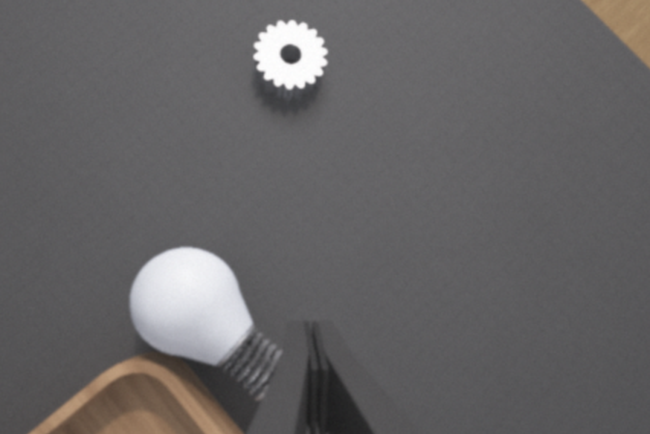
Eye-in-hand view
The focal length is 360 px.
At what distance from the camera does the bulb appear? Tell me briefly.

Somewhere near 152 mm.

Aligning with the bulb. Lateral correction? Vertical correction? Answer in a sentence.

It needs 43 mm to the left and 0 mm up.

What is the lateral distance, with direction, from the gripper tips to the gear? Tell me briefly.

Approximately 5 mm to the left.

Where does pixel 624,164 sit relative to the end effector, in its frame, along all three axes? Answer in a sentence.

Move the gripper 209 mm to the right, 64 mm up and 119 mm forward.

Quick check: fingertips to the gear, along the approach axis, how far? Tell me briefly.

123 mm in the pointing direction.

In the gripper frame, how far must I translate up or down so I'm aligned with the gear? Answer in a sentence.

Nudge it 130 mm up.

